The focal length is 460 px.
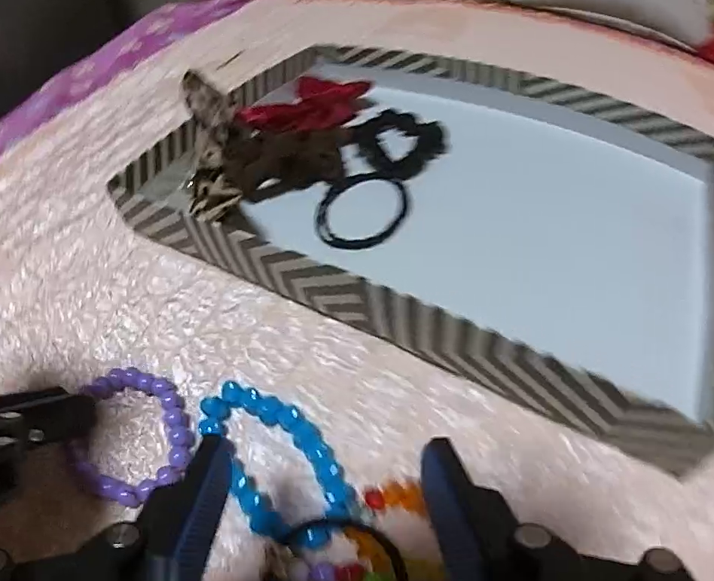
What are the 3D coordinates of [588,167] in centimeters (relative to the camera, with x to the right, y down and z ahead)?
(14.8, -8.0, 26.0)

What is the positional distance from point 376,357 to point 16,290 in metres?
0.244

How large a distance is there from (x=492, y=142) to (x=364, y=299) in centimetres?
17.4

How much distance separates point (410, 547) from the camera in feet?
0.442

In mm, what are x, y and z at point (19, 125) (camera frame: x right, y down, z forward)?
(-483, -255, 509)

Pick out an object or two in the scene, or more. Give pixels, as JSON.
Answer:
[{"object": "purple bracelet", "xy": [163, 454]}]

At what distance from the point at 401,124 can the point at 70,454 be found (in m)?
0.274

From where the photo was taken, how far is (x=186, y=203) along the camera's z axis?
10.65 inches

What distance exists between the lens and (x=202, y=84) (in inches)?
10.49

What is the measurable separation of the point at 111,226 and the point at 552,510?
296 millimetres

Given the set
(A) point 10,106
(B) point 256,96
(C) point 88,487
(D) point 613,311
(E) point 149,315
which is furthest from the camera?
(A) point 10,106

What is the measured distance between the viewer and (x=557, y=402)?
0.150 meters

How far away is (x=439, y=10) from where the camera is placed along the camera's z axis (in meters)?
0.536

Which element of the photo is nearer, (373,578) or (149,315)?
(373,578)

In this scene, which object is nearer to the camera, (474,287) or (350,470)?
(350,470)

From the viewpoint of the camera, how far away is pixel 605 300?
0.634 ft

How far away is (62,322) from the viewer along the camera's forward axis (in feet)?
0.729

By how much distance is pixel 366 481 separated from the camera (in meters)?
0.153
